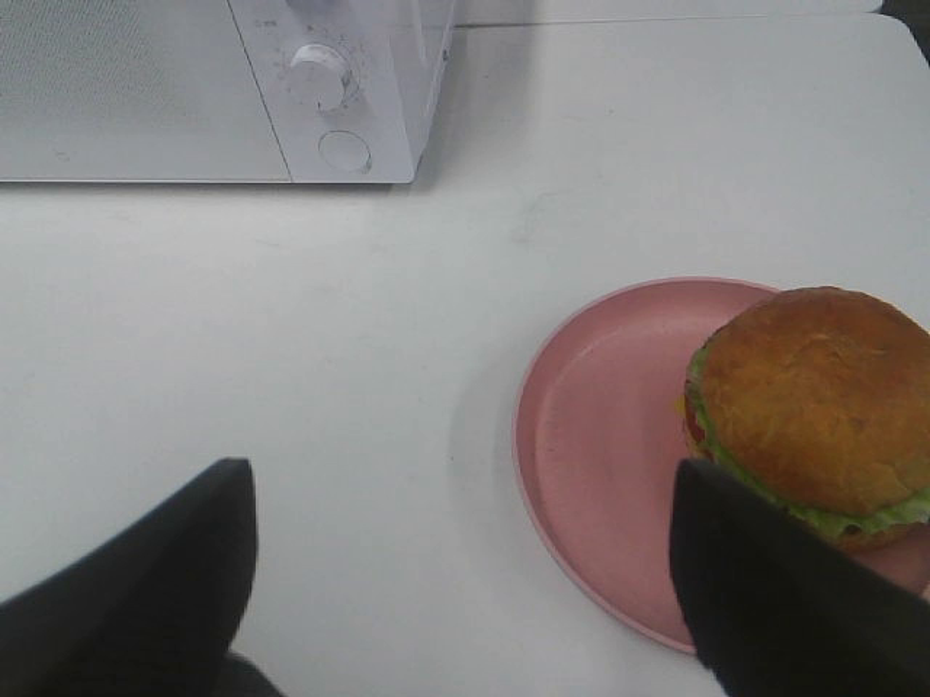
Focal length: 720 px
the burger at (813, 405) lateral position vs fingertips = Right 137 millimetres
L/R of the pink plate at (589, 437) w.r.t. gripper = Right
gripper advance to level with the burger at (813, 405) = 147 millimetres
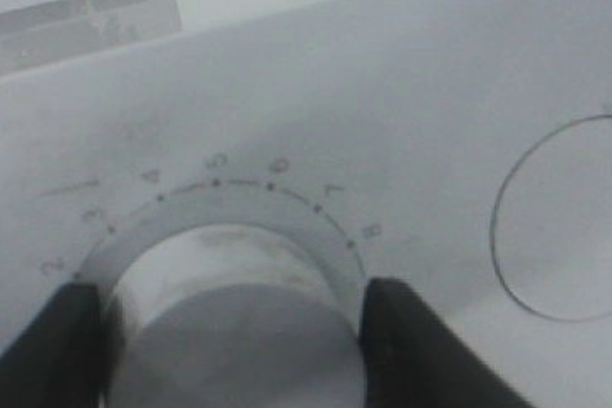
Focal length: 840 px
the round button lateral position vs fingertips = Right 61 millimetres
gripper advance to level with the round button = 21 millimetres
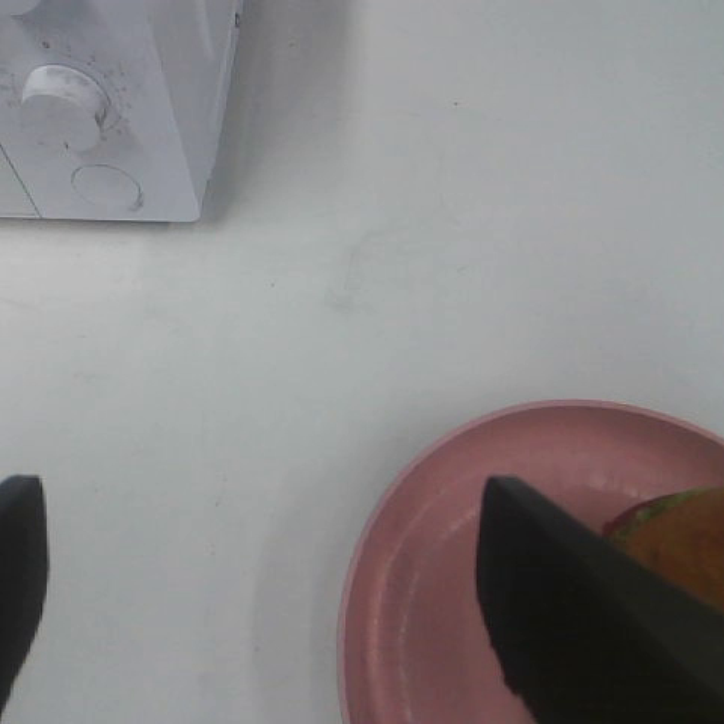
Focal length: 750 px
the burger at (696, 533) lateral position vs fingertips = Right 139 millimetres
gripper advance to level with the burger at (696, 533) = 99 millimetres
